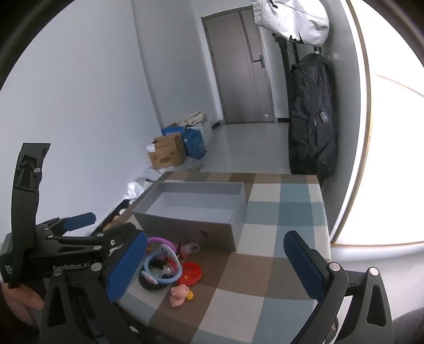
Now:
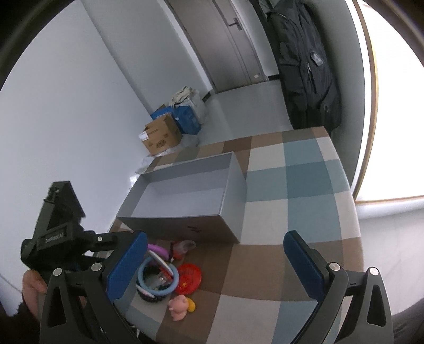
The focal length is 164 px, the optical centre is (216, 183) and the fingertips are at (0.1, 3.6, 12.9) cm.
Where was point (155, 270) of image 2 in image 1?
[159, 265]
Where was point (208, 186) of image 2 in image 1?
[215, 206]
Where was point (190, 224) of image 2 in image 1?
[201, 229]
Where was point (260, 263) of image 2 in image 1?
[252, 268]
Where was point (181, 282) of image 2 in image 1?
[183, 275]
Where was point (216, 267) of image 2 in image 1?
[214, 268]
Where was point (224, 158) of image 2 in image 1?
[235, 186]
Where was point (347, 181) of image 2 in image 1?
[325, 219]
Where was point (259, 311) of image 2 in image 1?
[247, 303]
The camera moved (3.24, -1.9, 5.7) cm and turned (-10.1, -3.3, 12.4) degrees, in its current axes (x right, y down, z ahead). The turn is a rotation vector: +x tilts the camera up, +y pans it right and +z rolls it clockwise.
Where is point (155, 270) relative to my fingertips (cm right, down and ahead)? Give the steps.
In image 1: (159, 265)
Lens distortion: too large to triangulate
Estimated depth ~ 17.9 cm
Right of the camera ~ -7.8 cm
Down from the camera ~ 11.2 cm
From the fingertips = (right, down, depth) - fingertips = (-7.8, 11.2, 17.9) - (0.1, 3.6, 12.9) = (-7.9, 7.6, 5.0) cm
Between the fingers? no
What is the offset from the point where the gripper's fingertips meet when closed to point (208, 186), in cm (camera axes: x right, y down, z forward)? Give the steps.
In image 1: (215, 206)
Lens distortion: small
Without the rotation = (215, 206) rotated by (10.1, 3.3, -12.4) degrees = (226, 176)
Shift in x = 226 - 208 = 18 px
Pixels from centre = 226 - 216 = 10 px
Depth = (focal length * move right - pixels from centre * move ahead) / shift = (164 * 3.24 - 10 * 5.7) / 18 = (531.36 - 57) / 18 = 474.36 / 18 = 26.4 cm
Right of the camera = (x - centre x) * depth / focal length = (208 - 216) * 26.4 / 164 = -1.3 cm
Down from the camera = (y - centre y) * depth / focal length = (186 - 183) * 26.4 / 164 = 0.5 cm
From the fingertips = (right, down, depth) - fingertips = (-1.3, 0.5, 26.4) - (0.1, 3.6, 12.9) = (-1.4, -3.1, 13.5) cm
Between the fingers? no
